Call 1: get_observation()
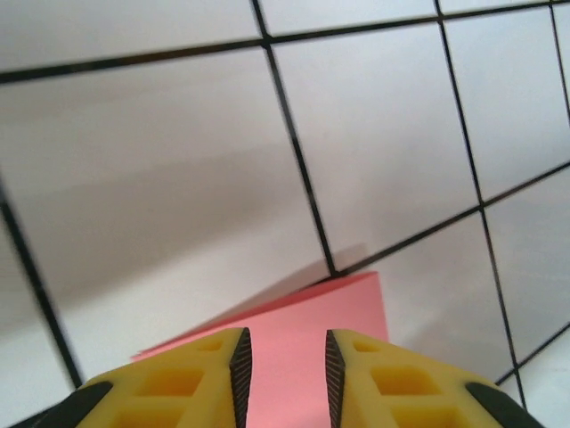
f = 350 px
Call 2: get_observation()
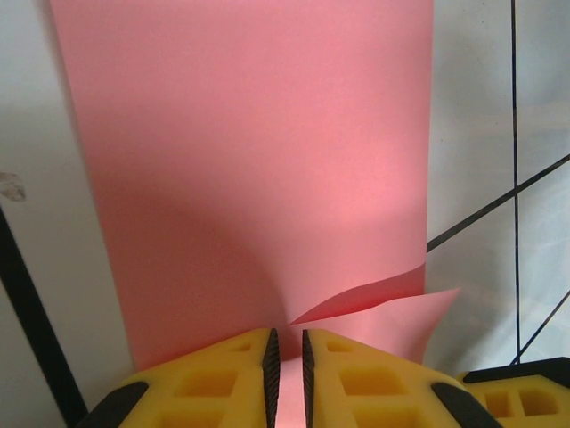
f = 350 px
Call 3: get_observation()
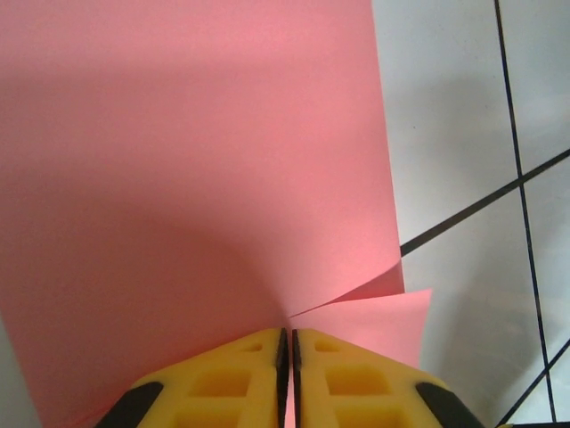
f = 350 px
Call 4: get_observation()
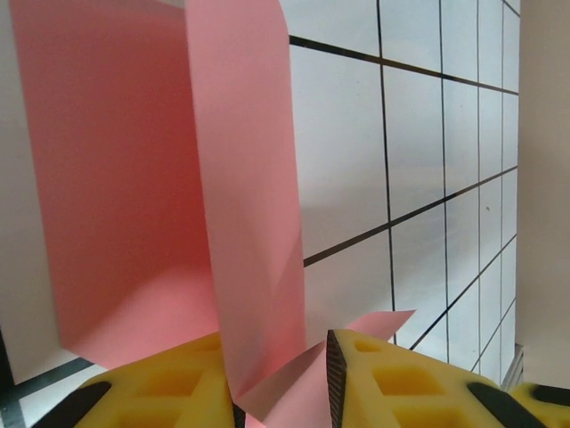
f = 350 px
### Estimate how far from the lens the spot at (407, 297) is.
252 mm.

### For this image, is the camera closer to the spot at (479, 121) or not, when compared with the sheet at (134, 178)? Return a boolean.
False

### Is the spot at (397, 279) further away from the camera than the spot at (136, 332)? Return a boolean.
True

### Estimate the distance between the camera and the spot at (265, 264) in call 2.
92 mm.

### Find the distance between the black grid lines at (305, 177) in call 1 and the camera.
145 mm.

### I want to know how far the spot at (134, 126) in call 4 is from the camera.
104 mm.

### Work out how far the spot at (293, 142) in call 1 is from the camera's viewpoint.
142 mm.

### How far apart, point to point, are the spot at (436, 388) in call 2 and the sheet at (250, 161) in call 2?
61 mm.

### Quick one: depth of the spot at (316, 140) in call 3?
99 mm.

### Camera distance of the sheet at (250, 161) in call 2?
86 mm.

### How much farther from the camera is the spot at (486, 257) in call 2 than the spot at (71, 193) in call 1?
56 mm.

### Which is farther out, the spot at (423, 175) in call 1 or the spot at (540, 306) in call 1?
The spot at (540, 306) in call 1.

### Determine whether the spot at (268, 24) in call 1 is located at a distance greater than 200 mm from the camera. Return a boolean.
False

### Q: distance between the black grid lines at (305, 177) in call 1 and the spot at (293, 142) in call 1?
15 mm.

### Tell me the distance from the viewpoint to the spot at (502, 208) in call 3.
151 mm.

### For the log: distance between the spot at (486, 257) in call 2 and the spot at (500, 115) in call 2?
66 mm.

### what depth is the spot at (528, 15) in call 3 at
157 mm.

